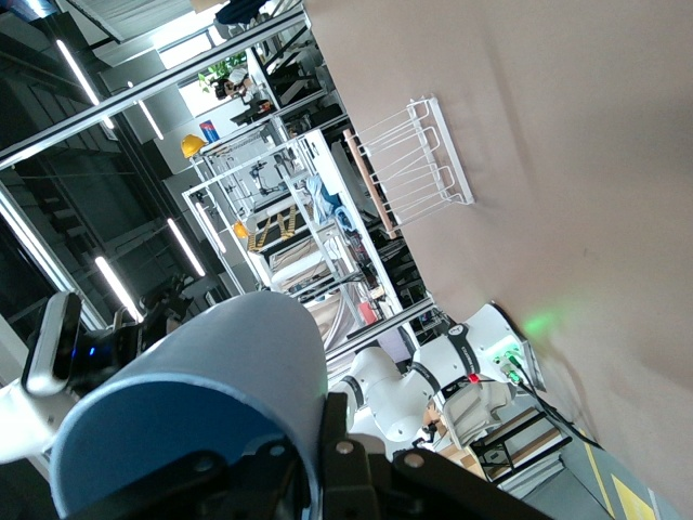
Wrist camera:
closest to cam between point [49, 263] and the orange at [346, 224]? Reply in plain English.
No orange in view, so I can't say.
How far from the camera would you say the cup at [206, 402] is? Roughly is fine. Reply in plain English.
Roughly 178mm from the viewpoint.
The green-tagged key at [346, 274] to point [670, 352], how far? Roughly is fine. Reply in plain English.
I can't answer that: there isn't a green-tagged key in the photo.
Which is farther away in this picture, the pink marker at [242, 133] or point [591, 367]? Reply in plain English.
I can't see the pink marker here.
